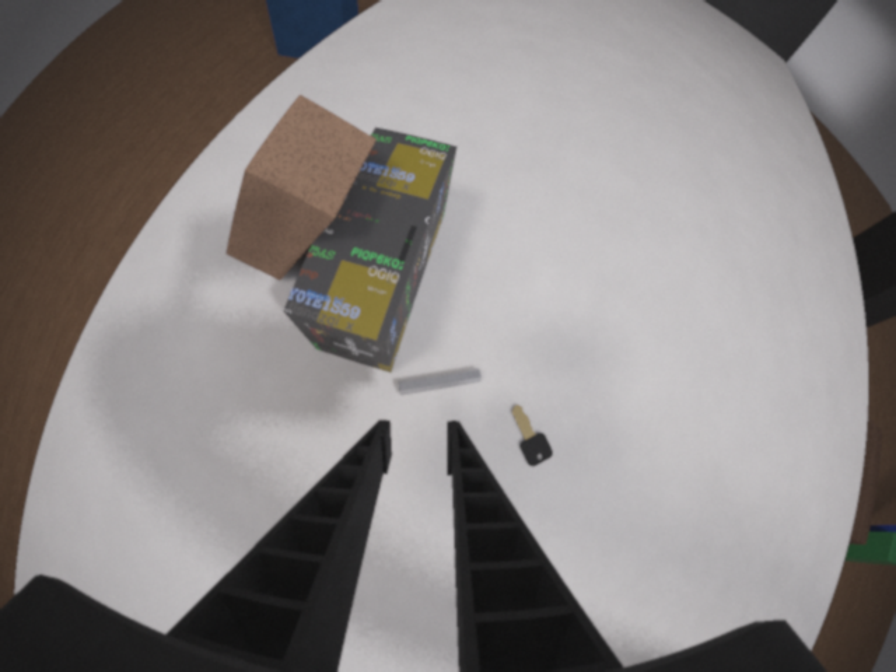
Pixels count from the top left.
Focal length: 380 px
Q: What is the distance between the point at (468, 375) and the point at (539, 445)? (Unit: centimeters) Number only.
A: 6.5
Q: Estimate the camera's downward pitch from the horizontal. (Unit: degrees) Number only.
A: 73
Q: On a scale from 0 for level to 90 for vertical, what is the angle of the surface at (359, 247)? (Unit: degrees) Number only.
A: 0
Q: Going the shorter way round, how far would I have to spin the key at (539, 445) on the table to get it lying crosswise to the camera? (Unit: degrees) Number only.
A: 65
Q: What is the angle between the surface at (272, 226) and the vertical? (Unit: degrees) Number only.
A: 0
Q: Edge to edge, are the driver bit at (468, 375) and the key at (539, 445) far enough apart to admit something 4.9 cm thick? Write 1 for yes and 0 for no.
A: 0
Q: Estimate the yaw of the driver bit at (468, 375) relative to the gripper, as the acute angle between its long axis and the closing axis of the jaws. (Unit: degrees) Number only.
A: 11
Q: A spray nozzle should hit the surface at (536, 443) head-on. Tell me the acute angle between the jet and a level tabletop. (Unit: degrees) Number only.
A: 89
